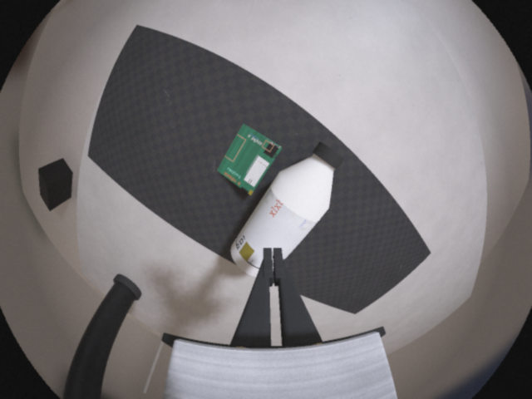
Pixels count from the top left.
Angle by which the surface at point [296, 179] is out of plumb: 38 degrees
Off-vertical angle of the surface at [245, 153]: 75 degrees
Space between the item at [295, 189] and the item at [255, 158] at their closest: 13 mm
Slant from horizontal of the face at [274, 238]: 10 degrees
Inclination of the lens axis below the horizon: 65 degrees
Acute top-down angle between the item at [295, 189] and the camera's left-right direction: 59 degrees
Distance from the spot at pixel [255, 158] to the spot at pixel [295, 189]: 64 mm
